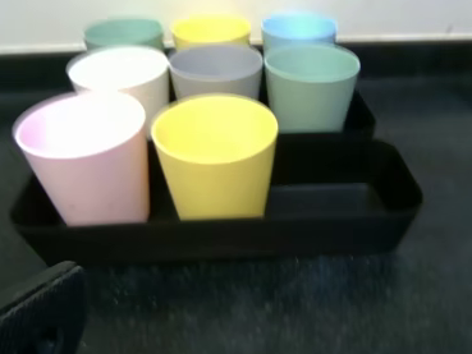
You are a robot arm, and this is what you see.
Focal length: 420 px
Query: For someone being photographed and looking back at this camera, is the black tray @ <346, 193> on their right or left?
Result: left
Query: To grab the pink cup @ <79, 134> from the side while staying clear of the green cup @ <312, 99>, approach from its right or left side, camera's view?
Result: left
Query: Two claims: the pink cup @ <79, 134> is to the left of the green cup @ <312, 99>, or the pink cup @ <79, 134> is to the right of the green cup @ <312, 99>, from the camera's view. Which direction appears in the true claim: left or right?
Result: left
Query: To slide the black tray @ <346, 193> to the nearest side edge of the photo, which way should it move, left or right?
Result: right
